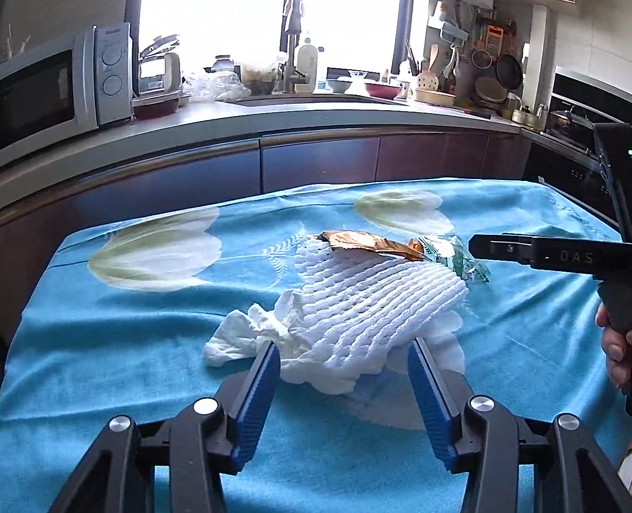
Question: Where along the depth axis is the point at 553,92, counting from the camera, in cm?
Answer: 127.8

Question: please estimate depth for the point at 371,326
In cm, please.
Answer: 17.2

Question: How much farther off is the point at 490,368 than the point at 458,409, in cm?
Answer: 11.6

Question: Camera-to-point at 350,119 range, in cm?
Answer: 69.3

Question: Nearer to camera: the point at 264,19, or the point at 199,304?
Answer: point at 199,304

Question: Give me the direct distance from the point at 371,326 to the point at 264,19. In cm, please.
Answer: 134.3

